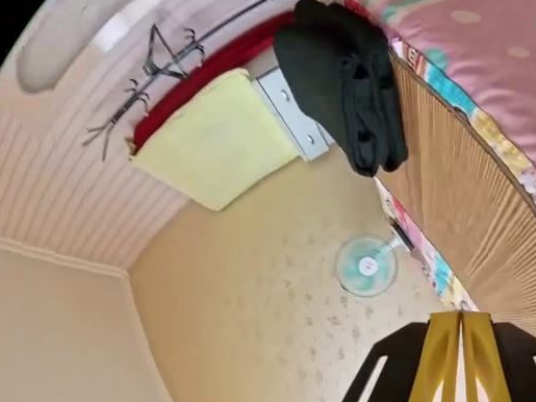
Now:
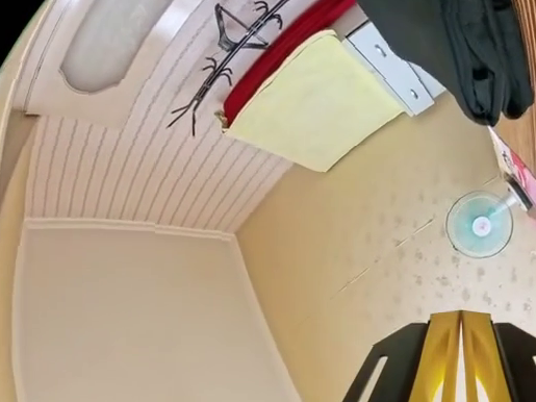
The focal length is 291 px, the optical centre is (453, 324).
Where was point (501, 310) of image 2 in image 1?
hidden
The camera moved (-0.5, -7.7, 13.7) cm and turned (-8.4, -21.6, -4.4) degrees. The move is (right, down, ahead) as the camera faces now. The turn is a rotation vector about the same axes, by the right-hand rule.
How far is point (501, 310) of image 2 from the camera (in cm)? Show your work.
In image 1: hidden, so can't triangulate
Depth by eye ~ 187.1 cm
